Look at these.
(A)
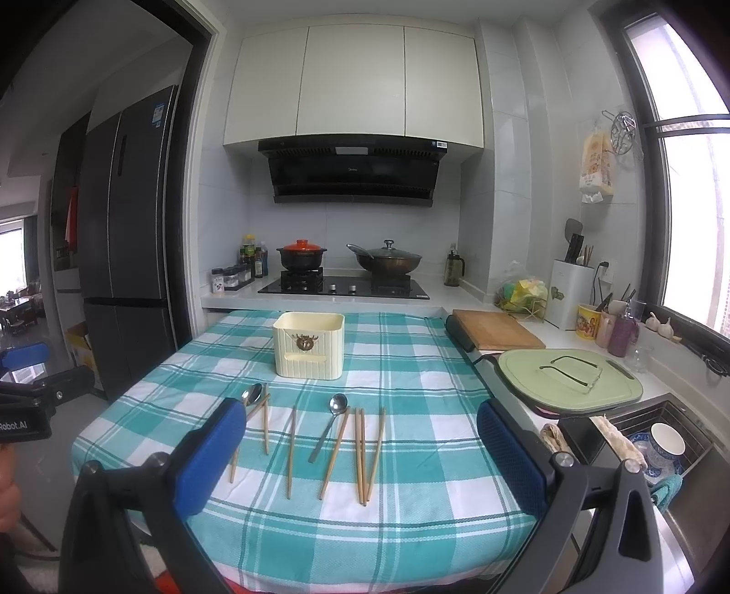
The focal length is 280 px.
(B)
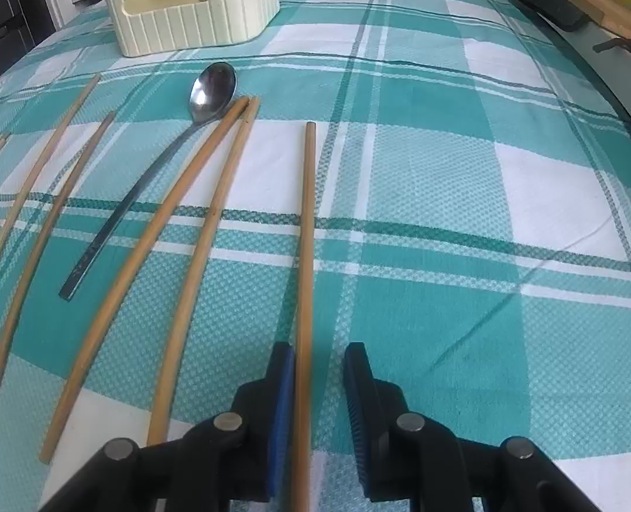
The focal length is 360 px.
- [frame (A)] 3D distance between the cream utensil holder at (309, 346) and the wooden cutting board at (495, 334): 501 mm.
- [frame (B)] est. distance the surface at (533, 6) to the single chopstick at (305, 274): 528 mm.
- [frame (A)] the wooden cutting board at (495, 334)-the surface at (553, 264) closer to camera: The wooden cutting board at (495, 334).
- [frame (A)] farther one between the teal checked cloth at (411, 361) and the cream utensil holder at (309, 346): The teal checked cloth.
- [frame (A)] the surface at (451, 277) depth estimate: 1464 mm.
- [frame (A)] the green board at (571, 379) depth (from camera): 470 mm.
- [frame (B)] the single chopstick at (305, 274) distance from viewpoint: 145 mm.
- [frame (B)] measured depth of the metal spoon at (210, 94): 207 mm.
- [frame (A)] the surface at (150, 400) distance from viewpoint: 470 mm.
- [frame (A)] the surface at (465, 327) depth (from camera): 784 mm.
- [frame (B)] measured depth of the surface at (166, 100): 231 mm.
